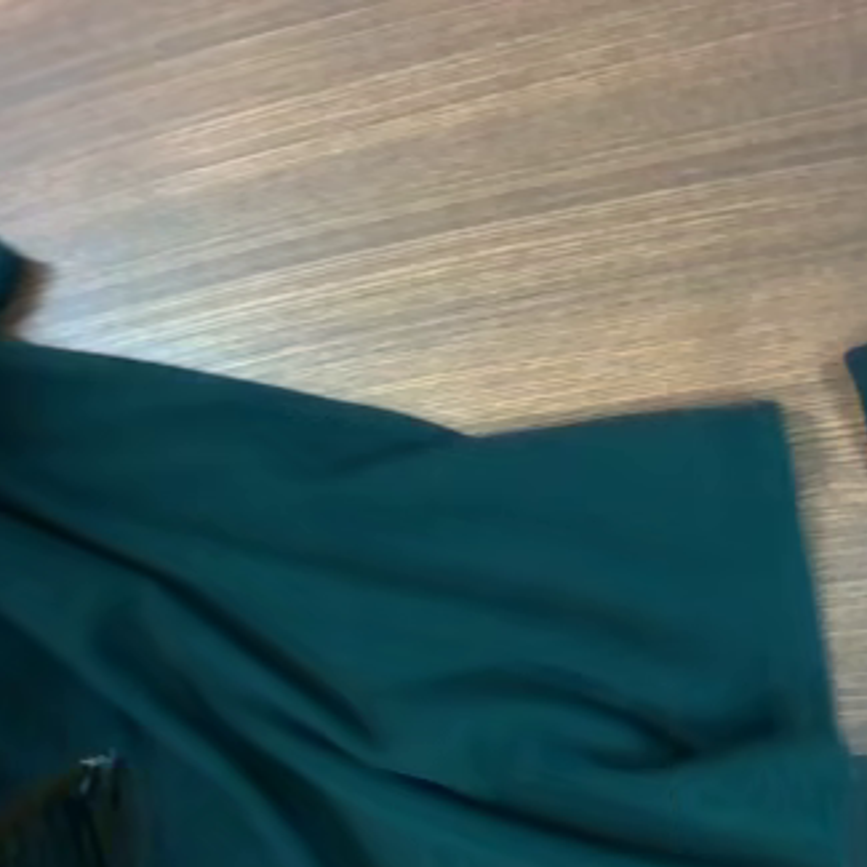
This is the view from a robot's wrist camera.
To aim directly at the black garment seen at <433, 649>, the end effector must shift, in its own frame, down.
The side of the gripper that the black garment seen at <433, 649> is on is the left.
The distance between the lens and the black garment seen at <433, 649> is 33.8 centimetres.
